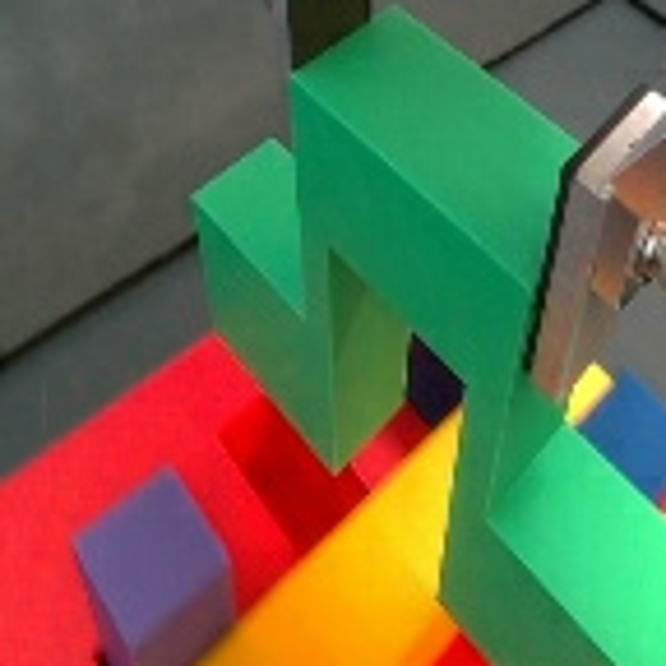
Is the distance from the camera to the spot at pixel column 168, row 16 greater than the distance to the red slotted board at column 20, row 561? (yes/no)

Yes

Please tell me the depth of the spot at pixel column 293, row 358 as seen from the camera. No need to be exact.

21 centimeters

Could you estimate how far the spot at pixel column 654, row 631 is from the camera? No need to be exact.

15 centimeters

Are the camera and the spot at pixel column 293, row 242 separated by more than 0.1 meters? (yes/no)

Yes

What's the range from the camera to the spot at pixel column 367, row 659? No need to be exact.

21 centimeters

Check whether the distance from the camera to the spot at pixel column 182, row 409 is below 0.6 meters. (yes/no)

Yes

